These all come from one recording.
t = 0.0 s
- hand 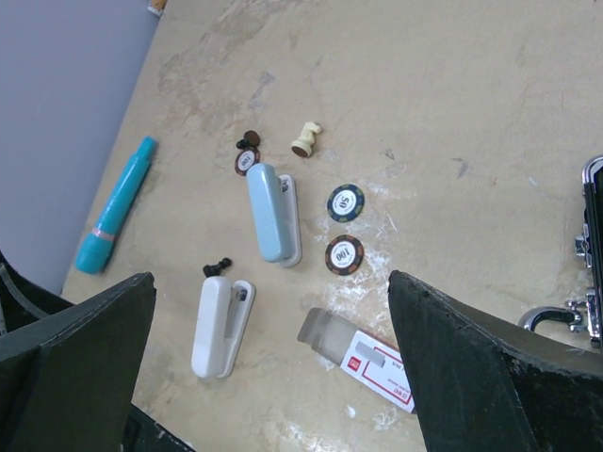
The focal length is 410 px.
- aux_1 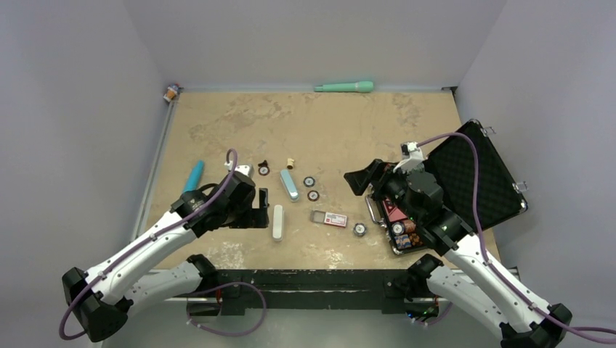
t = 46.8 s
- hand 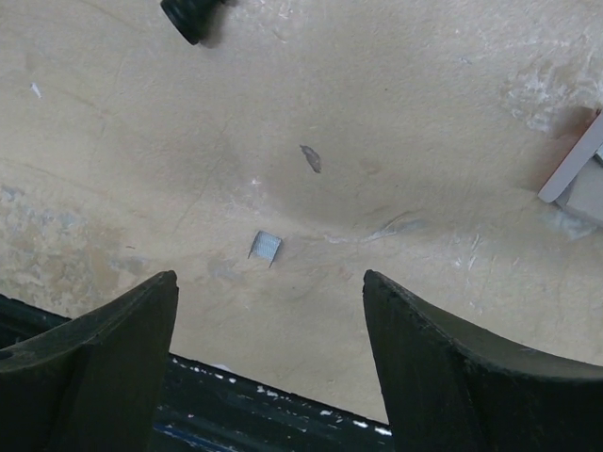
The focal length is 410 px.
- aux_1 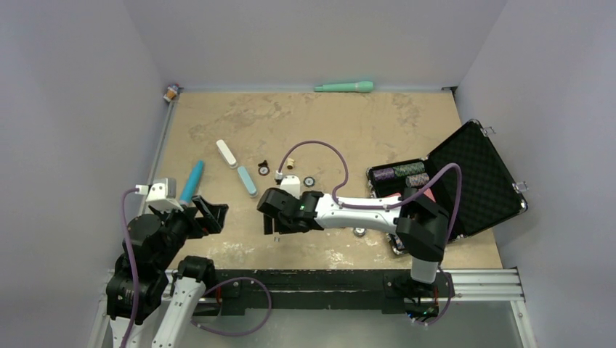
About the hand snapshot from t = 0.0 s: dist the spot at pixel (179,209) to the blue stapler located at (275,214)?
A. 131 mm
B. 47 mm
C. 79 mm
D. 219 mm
D
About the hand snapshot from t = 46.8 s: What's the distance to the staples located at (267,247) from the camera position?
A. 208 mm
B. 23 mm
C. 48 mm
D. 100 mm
A
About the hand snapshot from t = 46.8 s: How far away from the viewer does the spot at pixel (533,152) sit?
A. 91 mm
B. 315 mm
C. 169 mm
C
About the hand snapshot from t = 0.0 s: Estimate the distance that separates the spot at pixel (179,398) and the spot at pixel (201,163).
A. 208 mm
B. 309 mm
B
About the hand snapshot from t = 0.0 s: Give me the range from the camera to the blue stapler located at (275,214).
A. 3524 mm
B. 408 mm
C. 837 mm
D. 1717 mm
B
